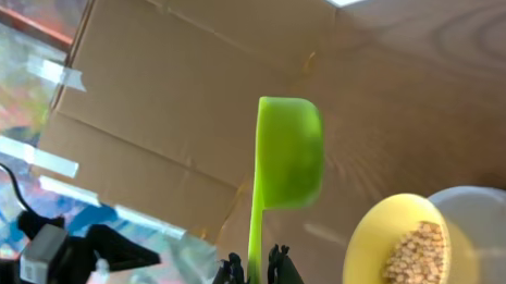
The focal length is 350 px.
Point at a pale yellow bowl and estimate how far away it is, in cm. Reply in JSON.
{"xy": [393, 219], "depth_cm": 33.6}
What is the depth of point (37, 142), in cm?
100.9
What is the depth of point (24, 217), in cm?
34.5
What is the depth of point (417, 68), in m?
0.52
